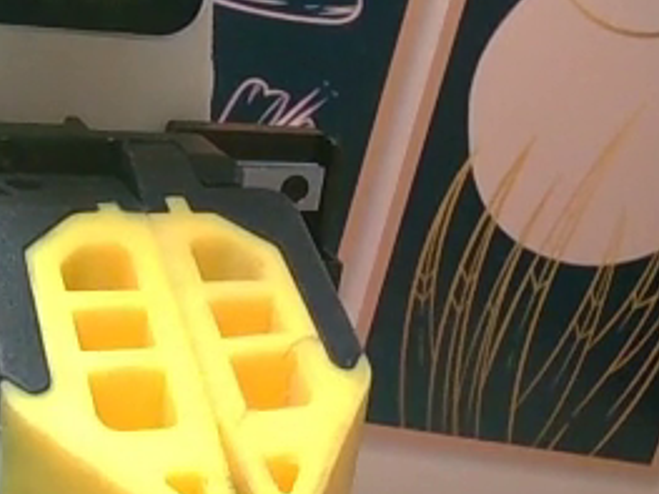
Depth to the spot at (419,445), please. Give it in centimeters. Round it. approx. 81cm
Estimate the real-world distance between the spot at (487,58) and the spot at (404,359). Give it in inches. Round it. approx. 9in
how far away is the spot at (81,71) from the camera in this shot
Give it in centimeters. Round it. approx. 17cm
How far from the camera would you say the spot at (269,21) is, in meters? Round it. approx. 0.69m
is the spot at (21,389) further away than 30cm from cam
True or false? false
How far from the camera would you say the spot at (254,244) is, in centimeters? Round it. approx. 15cm
